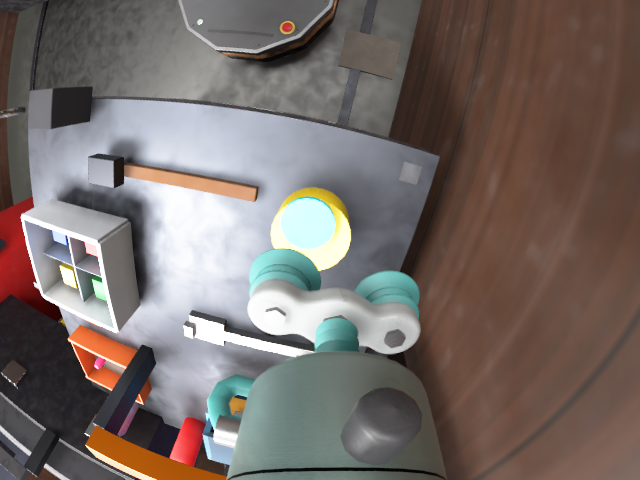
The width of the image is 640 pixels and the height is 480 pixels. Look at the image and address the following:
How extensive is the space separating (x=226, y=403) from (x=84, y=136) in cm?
52.1

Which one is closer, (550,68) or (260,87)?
(550,68)

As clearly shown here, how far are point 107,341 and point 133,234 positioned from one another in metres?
0.338

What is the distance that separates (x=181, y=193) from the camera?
0.397 m

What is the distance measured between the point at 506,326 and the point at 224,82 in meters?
1.233

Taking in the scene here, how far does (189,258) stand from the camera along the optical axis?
443 millimetres

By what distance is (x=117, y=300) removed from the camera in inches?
15.90

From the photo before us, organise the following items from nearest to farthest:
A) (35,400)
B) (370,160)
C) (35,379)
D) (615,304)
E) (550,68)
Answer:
(615,304) < (550,68) < (370,160) < (35,400) < (35,379)

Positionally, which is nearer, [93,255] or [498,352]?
[498,352]

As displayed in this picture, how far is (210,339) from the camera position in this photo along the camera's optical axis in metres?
0.495

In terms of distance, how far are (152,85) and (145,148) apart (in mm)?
1004

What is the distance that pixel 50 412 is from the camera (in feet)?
1.707

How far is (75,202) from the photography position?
409 millimetres

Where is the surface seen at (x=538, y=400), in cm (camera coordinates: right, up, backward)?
(18.1, -13.3, -16.7)

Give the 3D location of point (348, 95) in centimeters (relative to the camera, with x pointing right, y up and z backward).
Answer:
(11.0, 55.9, -103.1)

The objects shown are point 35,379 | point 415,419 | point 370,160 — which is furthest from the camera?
point 35,379

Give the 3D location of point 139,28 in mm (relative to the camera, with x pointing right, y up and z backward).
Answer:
(-834, 977, -911)

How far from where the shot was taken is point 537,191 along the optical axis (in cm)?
23.2

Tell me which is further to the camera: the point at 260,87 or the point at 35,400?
the point at 260,87

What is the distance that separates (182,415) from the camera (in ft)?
2.218

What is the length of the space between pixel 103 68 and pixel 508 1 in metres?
1.609

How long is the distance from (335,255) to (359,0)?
1.100 metres

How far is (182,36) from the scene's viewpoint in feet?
3.101
